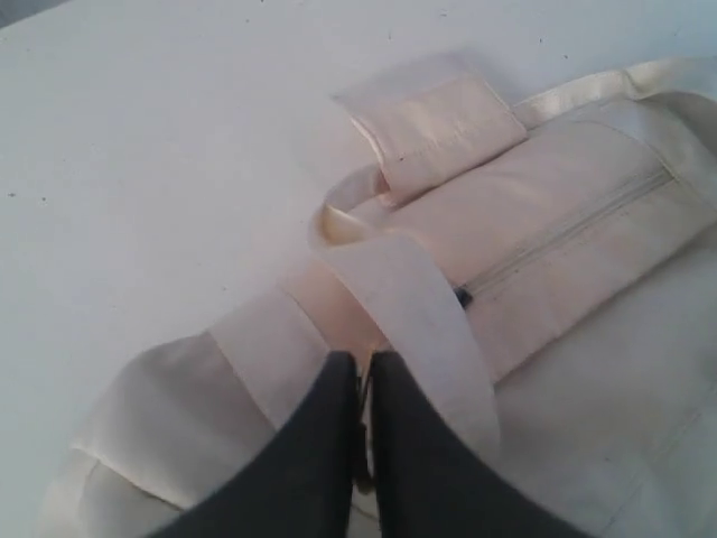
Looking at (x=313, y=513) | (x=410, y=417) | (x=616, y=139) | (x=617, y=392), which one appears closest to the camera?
(x=313, y=513)

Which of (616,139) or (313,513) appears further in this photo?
(616,139)

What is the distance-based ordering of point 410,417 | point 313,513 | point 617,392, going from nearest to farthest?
point 313,513, point 410,417, point 617,392

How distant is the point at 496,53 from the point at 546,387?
268 mm

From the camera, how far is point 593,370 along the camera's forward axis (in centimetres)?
24.0

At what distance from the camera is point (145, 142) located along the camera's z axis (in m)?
0.336

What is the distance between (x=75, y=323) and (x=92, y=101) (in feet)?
0.457

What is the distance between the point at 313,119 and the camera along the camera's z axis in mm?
360

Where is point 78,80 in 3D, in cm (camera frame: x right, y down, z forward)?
(-17.3, -10.1, 34.5)

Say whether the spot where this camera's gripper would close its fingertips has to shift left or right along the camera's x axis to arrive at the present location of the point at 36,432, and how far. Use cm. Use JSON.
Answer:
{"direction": "left", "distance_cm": 15.5}

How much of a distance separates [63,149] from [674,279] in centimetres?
33.8

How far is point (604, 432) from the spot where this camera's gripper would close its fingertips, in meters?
0.155

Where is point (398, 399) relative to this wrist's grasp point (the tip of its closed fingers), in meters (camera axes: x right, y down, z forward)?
(0.005, -0.006, -0.027)

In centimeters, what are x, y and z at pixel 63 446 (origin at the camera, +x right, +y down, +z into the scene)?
(-13.9, 9.6, 26.3)

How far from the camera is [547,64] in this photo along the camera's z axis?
416 millimetres

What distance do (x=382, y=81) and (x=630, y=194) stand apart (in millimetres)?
167

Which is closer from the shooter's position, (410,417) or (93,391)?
(410,417)

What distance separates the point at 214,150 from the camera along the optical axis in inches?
13.41

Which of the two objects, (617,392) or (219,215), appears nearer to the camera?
(617,392)

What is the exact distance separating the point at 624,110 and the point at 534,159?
65mm

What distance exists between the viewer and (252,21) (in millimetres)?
380

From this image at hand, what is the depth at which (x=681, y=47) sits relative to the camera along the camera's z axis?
0.445 metres

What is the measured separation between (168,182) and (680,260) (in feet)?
0.918

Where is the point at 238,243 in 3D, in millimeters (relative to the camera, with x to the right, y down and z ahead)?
(-69, 0, 318)

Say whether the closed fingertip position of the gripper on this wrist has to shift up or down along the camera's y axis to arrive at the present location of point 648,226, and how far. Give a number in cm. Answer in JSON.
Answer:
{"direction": "up", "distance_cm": 4.0}

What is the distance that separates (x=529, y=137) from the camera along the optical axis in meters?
0.338

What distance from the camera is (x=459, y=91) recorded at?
356mm
